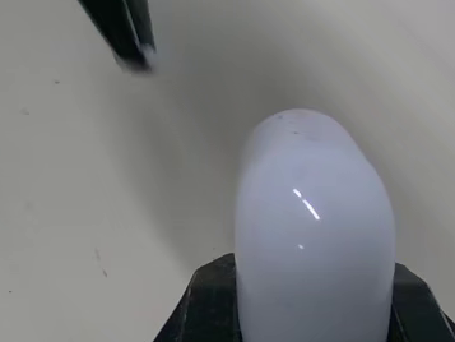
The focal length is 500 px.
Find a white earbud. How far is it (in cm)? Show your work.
Position in the image: (314, 229)
Edges: (238, 292), (390, 292)
Size in pixels = 390 - 238 = 152 px
Physical size: about 2.0 cm
Depth = focal length * physical size / size in pixels = 500 * 2.0 / 152 = 6.6 cm
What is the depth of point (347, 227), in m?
0.061
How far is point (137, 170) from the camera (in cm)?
16.0
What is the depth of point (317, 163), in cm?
6.5
